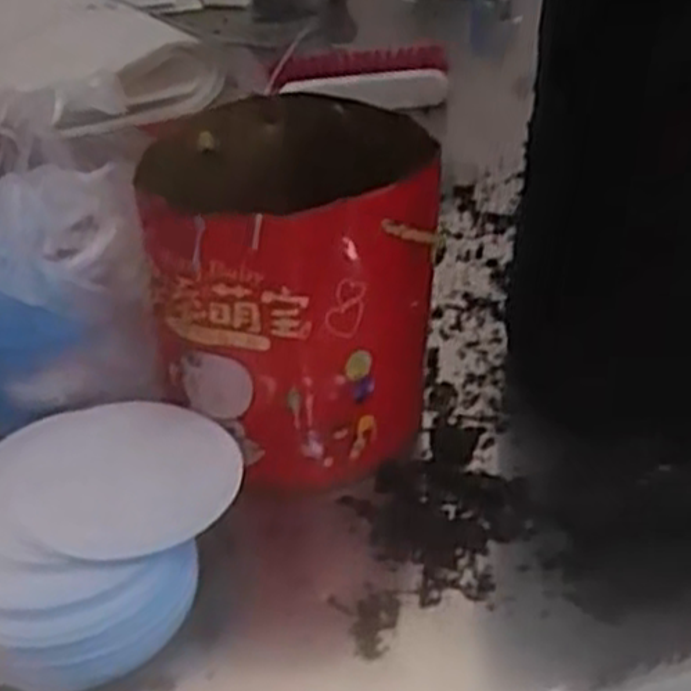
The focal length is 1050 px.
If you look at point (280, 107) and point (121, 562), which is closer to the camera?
point (121, 562)

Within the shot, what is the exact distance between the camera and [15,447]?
1.903ft

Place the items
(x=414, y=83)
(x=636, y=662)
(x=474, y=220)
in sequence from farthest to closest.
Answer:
1. (x=414, y=83)
2. (x=474, y=220)
3. (x=636, y=662)

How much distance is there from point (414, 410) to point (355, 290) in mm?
114

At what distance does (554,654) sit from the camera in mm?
528

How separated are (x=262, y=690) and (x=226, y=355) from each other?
171 millimetres

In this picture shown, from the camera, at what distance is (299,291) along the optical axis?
0.541 m

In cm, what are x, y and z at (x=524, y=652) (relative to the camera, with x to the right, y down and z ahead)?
(8.7, 15.1, 53.0)

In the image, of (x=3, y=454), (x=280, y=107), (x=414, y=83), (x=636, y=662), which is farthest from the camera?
(x=414, y=83)

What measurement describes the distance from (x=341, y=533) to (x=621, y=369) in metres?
0.232

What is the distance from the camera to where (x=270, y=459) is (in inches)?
23.71

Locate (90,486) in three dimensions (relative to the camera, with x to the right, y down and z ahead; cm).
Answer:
(-13.6, 7.5, 55.9)

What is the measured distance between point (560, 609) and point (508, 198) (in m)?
0.456

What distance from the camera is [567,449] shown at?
2.126ft

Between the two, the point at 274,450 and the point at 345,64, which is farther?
the point at 345,64

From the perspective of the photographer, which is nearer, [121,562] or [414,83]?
[121,562]

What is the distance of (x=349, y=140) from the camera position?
637mm

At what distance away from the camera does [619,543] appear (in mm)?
591

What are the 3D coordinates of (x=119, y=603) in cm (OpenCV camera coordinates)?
(-10.9, 12.4, 50.7)

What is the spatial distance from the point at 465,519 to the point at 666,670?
0.133 metres

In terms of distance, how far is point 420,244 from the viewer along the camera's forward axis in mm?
573

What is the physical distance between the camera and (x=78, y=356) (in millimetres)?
604

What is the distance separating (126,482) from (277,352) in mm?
107
